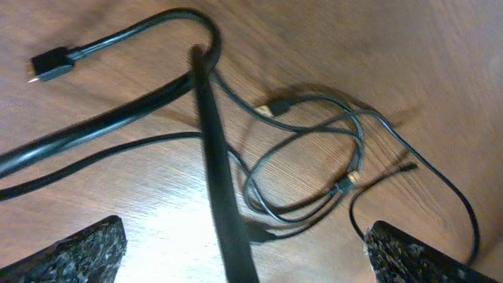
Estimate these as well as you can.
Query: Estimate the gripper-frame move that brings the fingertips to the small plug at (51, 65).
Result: Left 12.2cm, up 4.6cm, forward 8.8cm.
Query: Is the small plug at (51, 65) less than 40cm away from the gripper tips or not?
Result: Yes.
